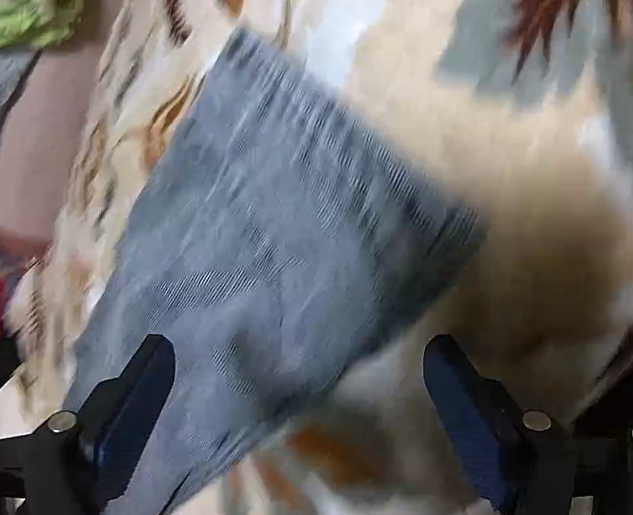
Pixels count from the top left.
Prompt: At what distance from the camera does the point at (91, 178) appear?
(A) 477 millimeters (B) 239 millimeters
Response: (A)

Prompt: Estimate the camera's range to the blanket at (553, 40).
(A) 102 millimeters (B) 52 millimeters (C) 26 millimeters
Response: (A)

Prompt: Is the camera more than 45 millimeters away from the point at (632, 288)?
(A) No (B) Yes
Response: (B)

Prompt: How far would I have to move to get from the blanket at (553, 40) to the point at (632, 288) in a straight line?
(A) 41 millimeters (B) 81 millimeters (C) 29 millimeters (D) 58 millimeters
Response: (B)

Prompt: camera to the point at (324, 358) distance pls
(A) 166 millimeters (B) 324 millimeters
Response: (A)

Prompt: Does the point at (74, 204) lie farther from the camera than the point at (329, 124)?
(A) Yes (B) No
Response: (A)

